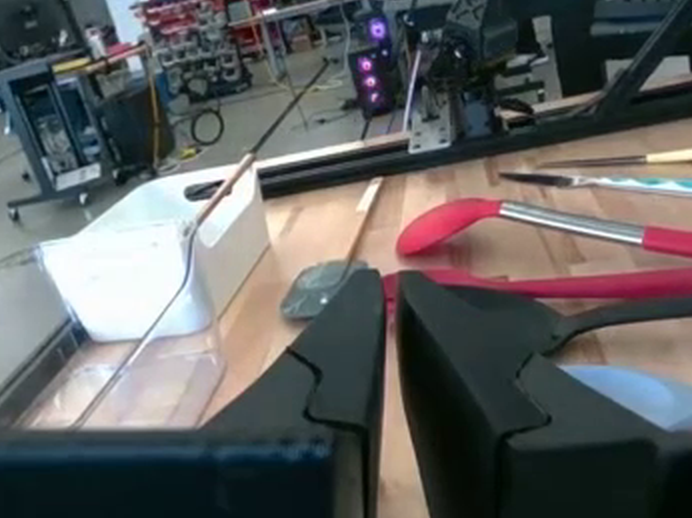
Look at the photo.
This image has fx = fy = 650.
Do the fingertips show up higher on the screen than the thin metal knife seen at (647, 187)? No.
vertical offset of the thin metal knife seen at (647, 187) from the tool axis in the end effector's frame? 0.087 metres down.
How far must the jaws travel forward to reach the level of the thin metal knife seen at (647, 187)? 0.290 metres.
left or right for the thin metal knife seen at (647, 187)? Right.
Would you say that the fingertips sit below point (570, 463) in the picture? No.
